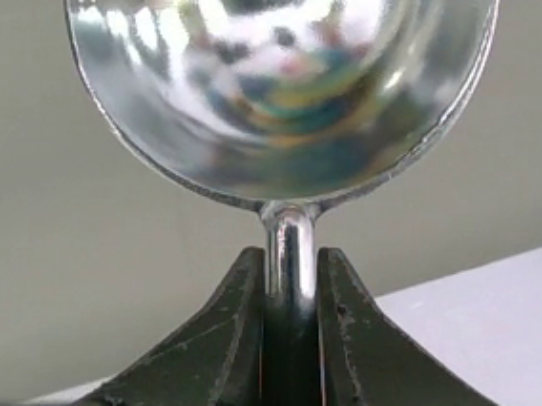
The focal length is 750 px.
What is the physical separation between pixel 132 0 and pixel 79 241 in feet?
0.87

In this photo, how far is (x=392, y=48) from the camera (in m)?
0.12

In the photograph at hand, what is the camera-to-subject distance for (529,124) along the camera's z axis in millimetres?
403

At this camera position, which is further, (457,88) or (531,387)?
(531,387)

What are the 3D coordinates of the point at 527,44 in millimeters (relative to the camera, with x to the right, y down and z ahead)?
(125, -77, 353)

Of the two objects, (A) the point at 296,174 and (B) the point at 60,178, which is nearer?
(A) the point at 296,174

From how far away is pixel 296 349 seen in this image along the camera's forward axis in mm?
101

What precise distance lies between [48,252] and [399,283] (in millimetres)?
234

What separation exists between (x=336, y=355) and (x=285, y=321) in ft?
0.07

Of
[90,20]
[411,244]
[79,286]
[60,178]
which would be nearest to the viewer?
[90,20]

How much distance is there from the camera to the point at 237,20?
0.12m

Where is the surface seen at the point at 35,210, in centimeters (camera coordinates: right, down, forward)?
(-10.5, 0.3, 34.1)

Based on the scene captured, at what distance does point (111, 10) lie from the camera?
11.3 cm

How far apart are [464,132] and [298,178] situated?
294 mm

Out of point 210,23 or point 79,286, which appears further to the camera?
point 79,286

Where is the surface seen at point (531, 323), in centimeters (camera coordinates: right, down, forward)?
(18.5, 8.5, 52.4)

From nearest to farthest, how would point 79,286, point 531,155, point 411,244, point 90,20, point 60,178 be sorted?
point 90,20
point 60,178
point 79,286
point 531,155
point 411,244

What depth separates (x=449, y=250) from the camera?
1.585 ft

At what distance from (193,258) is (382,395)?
33.7cm

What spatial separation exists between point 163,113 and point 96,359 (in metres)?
0.36

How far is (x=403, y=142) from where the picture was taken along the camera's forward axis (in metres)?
0.12

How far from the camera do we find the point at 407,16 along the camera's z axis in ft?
0.39

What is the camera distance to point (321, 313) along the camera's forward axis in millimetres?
103
